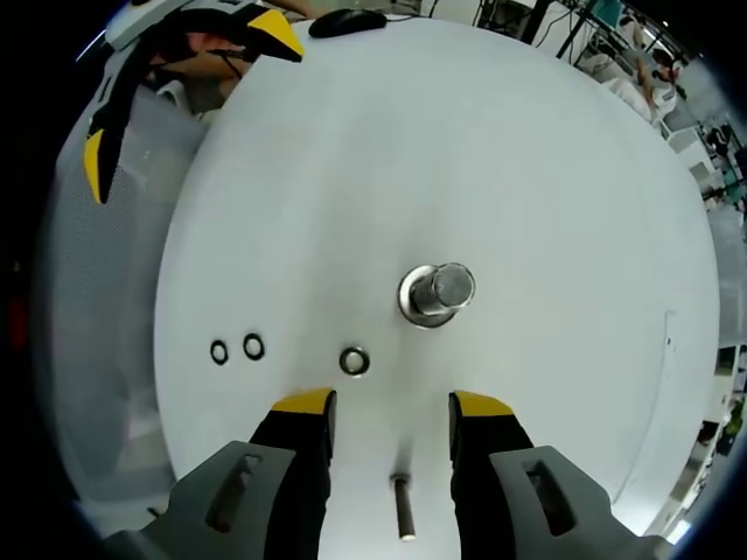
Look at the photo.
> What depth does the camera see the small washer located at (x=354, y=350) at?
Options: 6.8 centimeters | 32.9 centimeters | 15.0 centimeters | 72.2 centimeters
15.0 centimeters
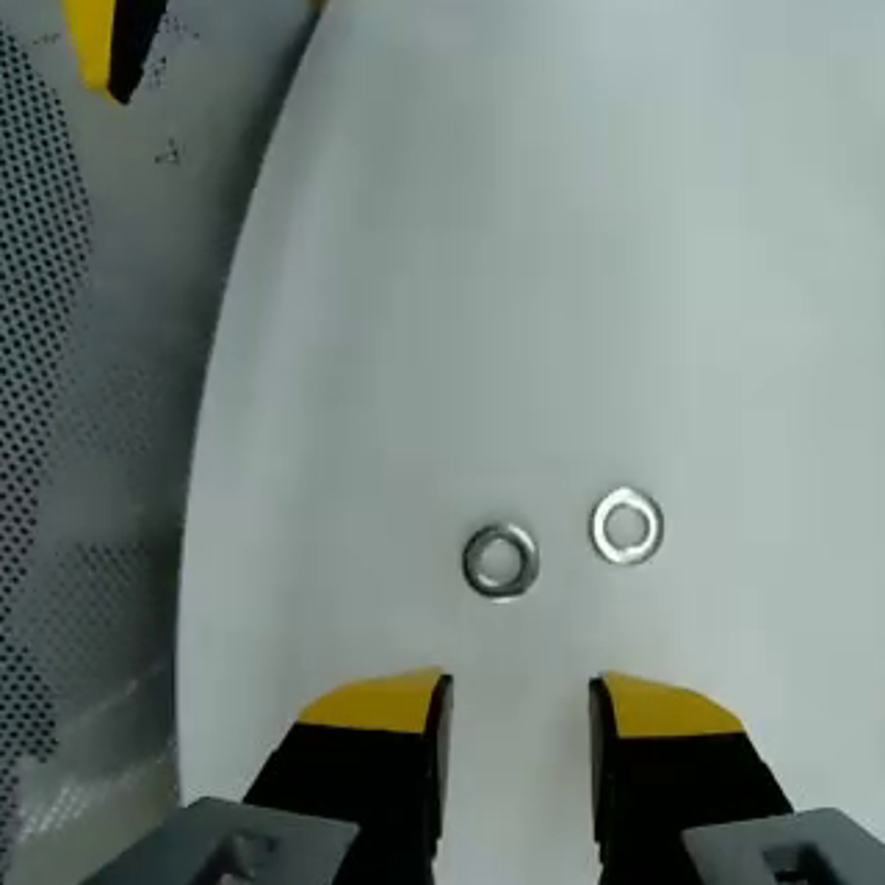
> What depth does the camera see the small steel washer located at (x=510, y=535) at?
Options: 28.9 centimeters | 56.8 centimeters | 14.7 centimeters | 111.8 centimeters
14.7 centimeters
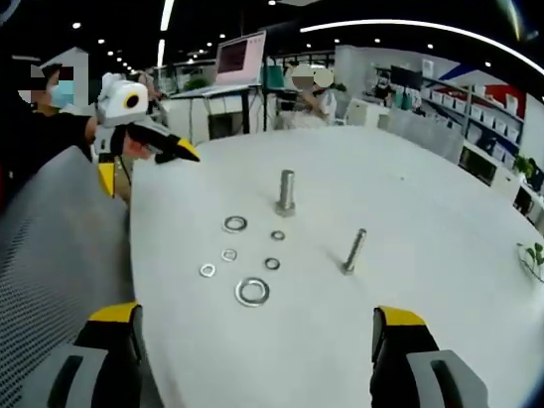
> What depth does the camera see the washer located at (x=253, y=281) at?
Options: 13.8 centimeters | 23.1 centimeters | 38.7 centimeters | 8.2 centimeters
23.1 centimeters
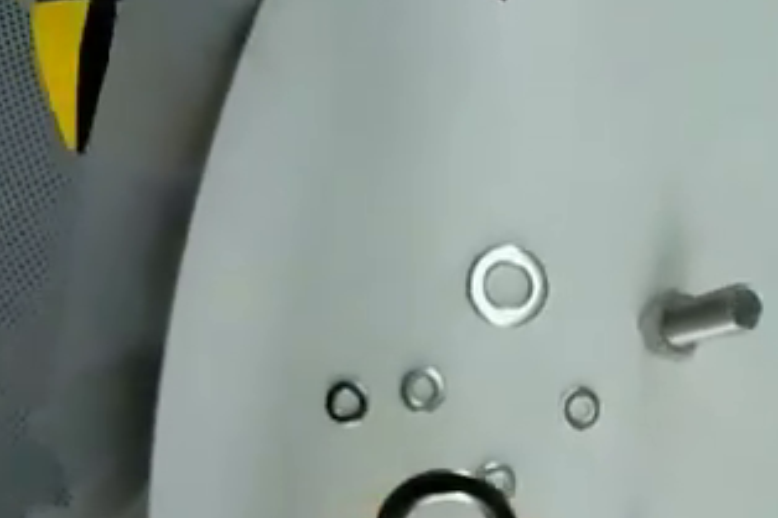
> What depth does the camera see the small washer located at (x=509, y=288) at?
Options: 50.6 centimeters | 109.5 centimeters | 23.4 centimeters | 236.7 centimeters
23.4 centimeters
